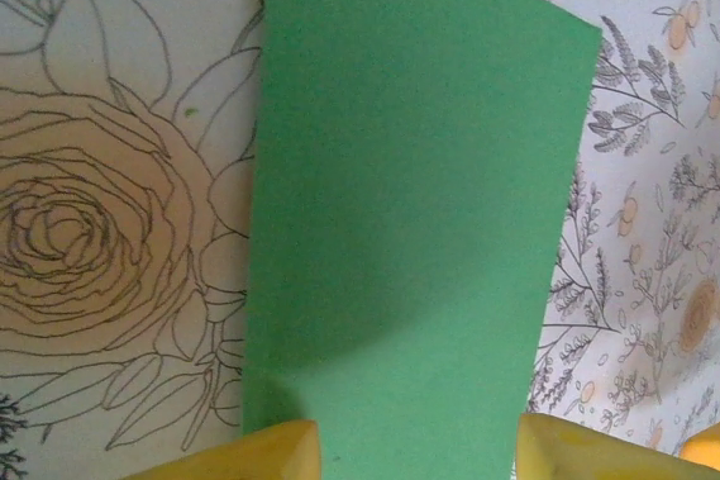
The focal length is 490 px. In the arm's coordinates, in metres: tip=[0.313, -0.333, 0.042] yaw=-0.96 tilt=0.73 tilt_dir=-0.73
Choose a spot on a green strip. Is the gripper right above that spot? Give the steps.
Green strip: at (405, 247)
Going straight down, the gripper lands at: (353, 394)
Error right in the image ≈ 0.015 m
Error up in the image ≈ 0.031 m
Image right, in the arm's axes = (cos(yaw), sin(yaw)) = (cos(-0.96), sin(-0.96)) = (0.574, -0.819)
Image up, in the arm's axes = (-sin(yaw), cos(yaw)) = (0.819, 0.574)
Move = error right * image right + error up * image up = 0.015 * (0.574, -0.819) + 0.031 * (0.819, 0.574) = (0.034, 0.006) m
Target = tip + move = (0.313, -0.333) + (0.034, 0.006) = (0.347, -0.327) m
Length of the move = sqrt(0.034^2 + 0.006^2) = 0.035 m
Lined up (within 0.02 m)? 0.035 >= 0.02, so no
